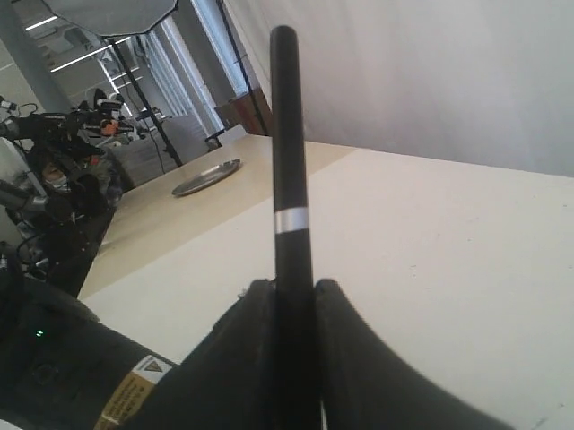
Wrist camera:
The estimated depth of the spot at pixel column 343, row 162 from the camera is 37.8 inches.
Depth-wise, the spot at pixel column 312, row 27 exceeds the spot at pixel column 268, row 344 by 46.1 inches.
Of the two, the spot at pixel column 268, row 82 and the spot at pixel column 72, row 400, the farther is the spot at pixel column 268, row 82.
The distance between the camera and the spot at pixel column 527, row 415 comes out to 10.1 inches.
